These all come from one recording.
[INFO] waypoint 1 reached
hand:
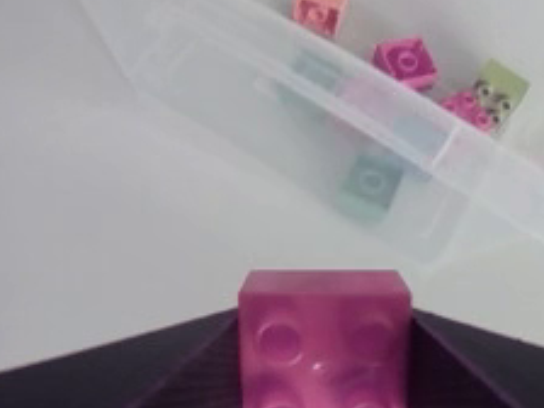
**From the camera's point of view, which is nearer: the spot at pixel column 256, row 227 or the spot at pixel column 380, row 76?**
spot at pixel column 380, row 76

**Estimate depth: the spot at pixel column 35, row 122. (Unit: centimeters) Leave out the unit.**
34.0

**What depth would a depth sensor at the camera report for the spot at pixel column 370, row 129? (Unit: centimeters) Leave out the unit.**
16.1

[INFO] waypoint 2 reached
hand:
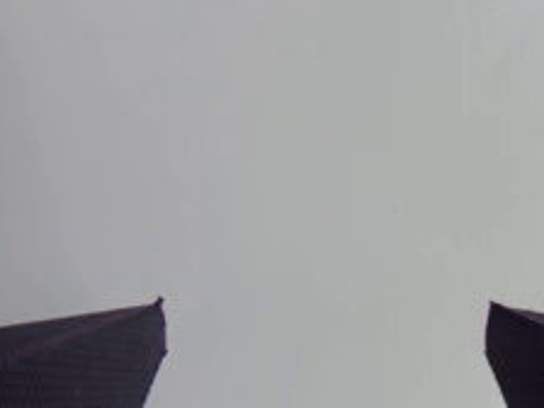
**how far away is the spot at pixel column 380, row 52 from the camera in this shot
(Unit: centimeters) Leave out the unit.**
26.2

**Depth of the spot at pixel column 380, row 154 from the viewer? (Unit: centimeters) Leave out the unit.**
25.6

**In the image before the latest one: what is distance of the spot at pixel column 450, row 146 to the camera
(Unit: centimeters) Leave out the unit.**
14.9

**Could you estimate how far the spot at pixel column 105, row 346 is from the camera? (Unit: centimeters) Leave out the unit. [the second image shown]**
9.3

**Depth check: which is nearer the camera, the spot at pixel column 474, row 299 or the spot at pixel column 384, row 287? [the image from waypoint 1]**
spot at pixel column 384, row 287

